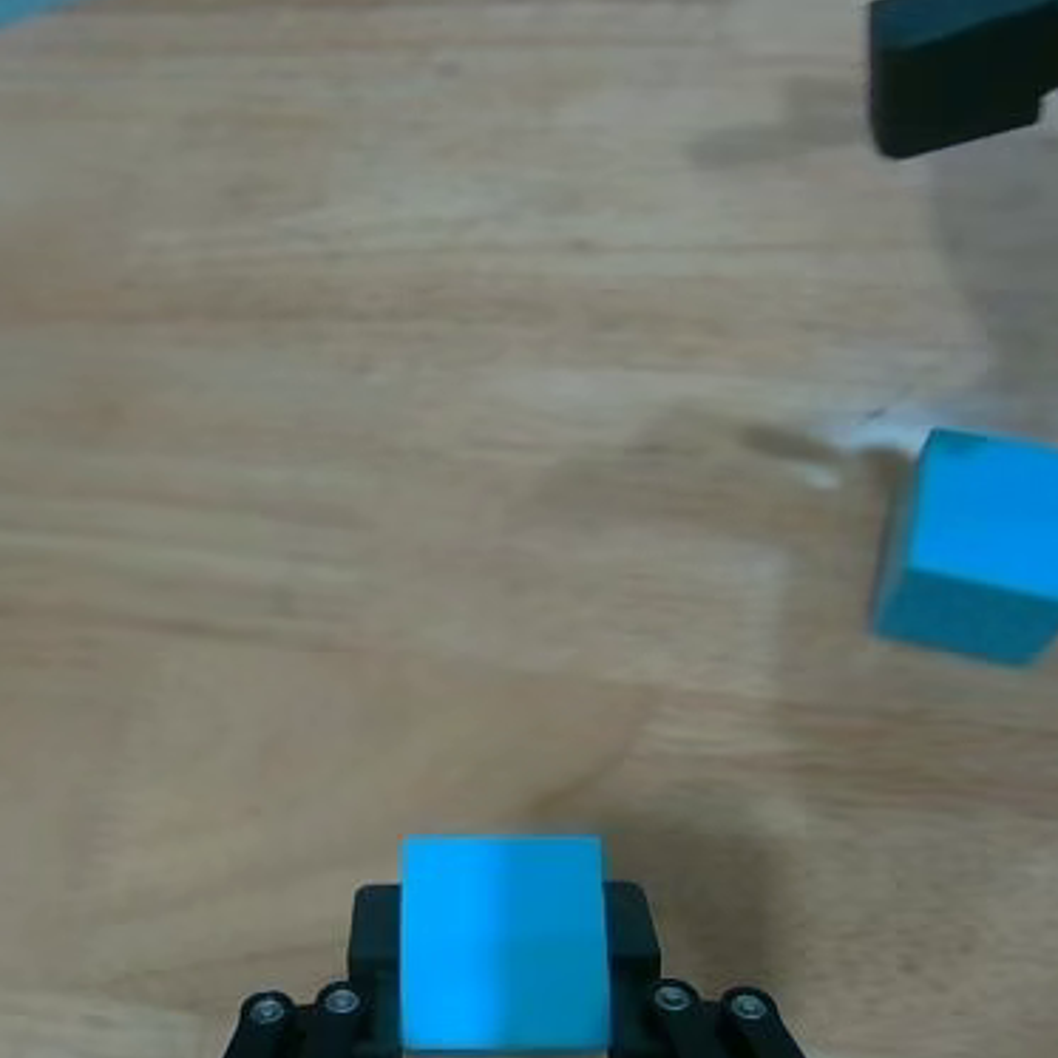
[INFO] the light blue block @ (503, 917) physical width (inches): 1
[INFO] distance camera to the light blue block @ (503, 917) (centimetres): 16
